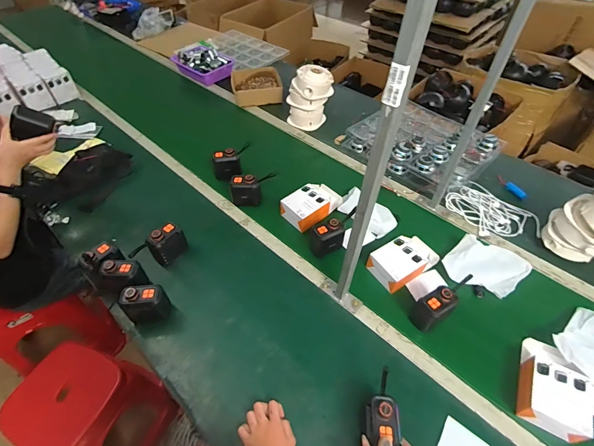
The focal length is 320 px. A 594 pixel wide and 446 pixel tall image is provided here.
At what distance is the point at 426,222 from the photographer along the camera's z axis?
38.69 inches

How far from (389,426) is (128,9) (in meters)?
2.756

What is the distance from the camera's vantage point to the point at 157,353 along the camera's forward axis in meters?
0.736

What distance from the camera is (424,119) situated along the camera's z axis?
132.3 cm

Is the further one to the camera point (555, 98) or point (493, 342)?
point (555, 98)

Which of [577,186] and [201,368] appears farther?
[577,186]

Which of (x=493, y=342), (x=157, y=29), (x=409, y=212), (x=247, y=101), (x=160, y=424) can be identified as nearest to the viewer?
(x=493, y=342)

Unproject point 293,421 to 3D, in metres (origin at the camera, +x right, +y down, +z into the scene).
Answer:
(-0.007, 0.388, 0.633)

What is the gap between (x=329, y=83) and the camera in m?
1.222

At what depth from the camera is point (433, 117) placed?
1299 mm

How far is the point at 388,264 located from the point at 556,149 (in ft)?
5.310

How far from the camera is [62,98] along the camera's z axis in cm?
151.4

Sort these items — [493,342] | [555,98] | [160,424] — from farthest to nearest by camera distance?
[555,98]
[160,424]
[493,342]

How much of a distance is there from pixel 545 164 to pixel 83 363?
2390mm

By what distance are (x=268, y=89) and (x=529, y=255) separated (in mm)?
1143

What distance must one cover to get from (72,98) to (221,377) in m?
1.541

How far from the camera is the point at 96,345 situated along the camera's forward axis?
144.3 cm

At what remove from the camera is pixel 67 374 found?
3.286 feet

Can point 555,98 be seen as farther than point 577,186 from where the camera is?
Yes

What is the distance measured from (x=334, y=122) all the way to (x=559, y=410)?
129.0cm

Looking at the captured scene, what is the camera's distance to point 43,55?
1.605 meters

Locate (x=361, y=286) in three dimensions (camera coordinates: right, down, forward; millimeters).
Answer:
(169, 168, 856)

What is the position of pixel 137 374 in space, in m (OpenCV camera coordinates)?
(-0.530, 0.504, 1.070)
